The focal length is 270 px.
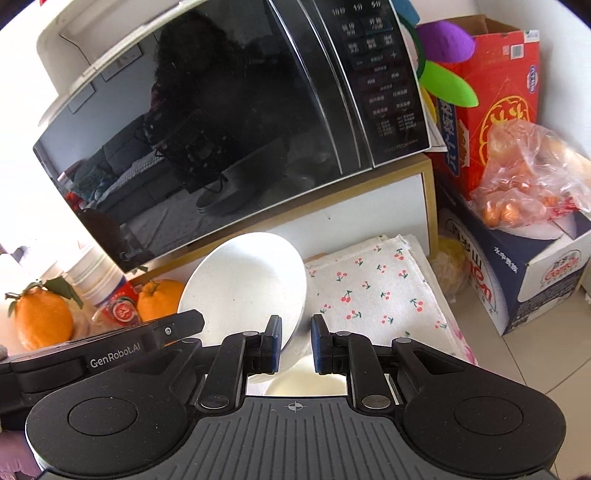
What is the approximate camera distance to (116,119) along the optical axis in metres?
0.22

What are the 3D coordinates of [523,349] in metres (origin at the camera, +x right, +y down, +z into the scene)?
(0.489, 0.204, 0.418)

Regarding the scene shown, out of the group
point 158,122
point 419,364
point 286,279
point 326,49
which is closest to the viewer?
point 419,364

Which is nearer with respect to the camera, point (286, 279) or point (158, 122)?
point (286, 279)

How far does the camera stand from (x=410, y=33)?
0.765ft

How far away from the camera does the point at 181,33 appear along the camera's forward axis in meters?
0.18

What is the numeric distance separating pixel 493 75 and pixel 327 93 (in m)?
0.31

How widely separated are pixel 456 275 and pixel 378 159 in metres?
0.40

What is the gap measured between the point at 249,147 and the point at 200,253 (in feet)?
0.66

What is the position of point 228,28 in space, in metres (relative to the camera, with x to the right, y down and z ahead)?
(-0.063, -0.209, 0.184)

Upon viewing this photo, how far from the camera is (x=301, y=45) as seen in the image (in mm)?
202

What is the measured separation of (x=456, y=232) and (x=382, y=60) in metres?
0.47

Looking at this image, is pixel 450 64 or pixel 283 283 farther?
pixel 450 64

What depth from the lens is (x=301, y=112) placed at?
24.9 cm

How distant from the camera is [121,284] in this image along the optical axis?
15.03 inches

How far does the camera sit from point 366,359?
7.7 cm

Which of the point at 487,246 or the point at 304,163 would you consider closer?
the point at 304,163

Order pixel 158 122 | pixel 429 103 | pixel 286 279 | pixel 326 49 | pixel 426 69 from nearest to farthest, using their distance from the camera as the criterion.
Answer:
pixel 286 279 < pixel 326 49 < pixel 158 122 < pixel 426 69 < pixel 429 103

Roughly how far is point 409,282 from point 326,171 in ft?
0.52

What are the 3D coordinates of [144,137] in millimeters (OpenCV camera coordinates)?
(-163, -126, 244)

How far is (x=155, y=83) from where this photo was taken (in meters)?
0.21

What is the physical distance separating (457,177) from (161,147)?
53.9 centimetres

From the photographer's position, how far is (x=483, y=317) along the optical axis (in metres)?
0.52
